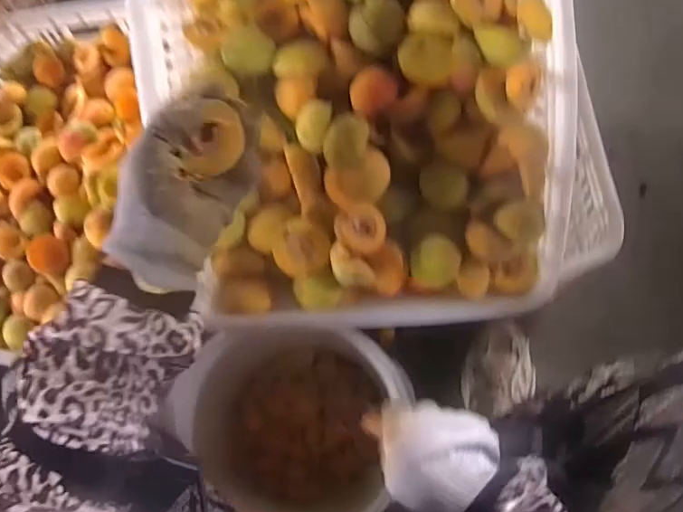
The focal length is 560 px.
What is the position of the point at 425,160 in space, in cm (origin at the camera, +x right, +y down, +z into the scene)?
(7.9, -8.4, 50.2)

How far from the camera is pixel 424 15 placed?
0.45 meters

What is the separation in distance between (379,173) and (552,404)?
11.70 inches

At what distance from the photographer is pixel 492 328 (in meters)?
0.78

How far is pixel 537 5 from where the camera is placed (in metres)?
0.45

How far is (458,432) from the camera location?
42.6 cm

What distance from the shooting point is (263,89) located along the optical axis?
492mm

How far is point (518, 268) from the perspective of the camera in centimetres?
50.0

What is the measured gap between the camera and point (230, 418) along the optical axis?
782mm

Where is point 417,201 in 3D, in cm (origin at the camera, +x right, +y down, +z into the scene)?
(7.1, -4.8, 51.0)

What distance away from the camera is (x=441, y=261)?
0.48 metres

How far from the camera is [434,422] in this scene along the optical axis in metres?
0.44

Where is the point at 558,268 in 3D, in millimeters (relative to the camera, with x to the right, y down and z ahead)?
(204, 18, 491)
